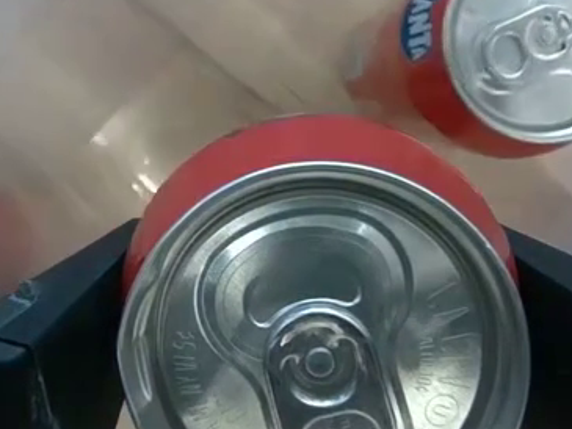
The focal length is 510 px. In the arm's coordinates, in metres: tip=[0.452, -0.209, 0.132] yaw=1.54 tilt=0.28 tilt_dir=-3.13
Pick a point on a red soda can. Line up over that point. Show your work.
Red soda can: at (315, 302)
Going straight down, the gripper lands at: (314, 247)
Offset right in the image ≈ -0.002 m
Offset up in the image ≈ 0.001 m
Image right, in the arm's axes = (cos(yaw), sin(yaw)) = (cos(1.54), sin(1.54)) = (0.031, 1.000)
Image up, in the arm's axes = (-sin(yaw), cos(yaw)) = (-1.000, 0.031)
Move = offset right × image right + offset up × image up = -0.002 × (0.031, 1.000) + 0.001 × (-1.000, 0.031) = (-0.001, -0.002) m
New position = tip + move = (0.452, -0.209) + (-0.001, -0.002) = (0.451, -0.211) m
Distance to move = √((-0.001)² + (-0.002)²) = 0.002 m
Already lined up (within 0.02 m)? 0.002 < 0.02, so yes
